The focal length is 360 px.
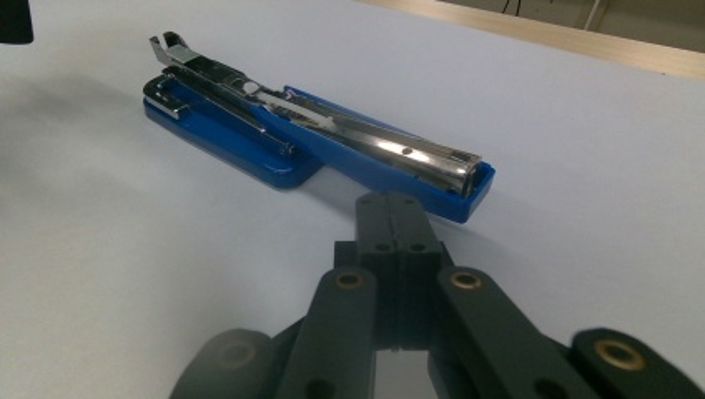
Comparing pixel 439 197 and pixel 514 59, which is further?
pixel 514 59

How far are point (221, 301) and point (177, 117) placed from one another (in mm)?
119

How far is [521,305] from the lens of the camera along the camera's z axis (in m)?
0.134

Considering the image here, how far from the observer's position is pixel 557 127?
0.205 m

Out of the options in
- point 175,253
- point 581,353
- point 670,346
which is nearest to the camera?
point 581,353

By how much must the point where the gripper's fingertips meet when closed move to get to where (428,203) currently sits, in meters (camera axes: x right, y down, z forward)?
(0.020, -0.005, 0.022)

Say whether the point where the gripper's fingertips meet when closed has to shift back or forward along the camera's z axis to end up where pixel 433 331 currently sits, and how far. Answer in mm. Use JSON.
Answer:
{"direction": "back", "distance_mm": 37}

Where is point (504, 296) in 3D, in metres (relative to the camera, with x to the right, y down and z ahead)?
(0.028, 0.018, 0.065)

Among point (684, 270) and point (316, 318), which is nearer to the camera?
point (316, 318)

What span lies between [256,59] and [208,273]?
0.624 ft

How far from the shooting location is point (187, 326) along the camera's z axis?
5.27 inches

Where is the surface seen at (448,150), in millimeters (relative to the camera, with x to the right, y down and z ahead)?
(36, -18, 135)

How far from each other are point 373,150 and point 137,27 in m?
0.310

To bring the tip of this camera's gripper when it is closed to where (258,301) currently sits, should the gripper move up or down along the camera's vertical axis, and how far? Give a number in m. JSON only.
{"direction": "down", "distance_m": 0.033}

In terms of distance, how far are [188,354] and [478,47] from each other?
0.274m

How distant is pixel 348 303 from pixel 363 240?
0.020 metres

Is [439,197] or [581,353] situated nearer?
[581,353]

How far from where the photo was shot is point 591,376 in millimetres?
52

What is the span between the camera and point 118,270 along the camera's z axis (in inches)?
5.98

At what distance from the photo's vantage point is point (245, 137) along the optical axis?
0.629ft

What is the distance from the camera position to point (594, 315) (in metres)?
0.130

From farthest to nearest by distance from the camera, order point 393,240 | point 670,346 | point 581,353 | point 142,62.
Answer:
1. point 142,62
2. point 670,346
3. point 393,240
4. point 581,353

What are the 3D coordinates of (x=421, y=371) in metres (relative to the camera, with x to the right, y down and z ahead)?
(0.023, 0.057, 0.120)

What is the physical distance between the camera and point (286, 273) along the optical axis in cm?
14.8

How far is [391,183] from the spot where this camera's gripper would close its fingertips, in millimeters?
32

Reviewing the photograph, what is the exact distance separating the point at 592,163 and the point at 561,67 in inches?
3.99

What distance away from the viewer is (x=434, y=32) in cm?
29.6
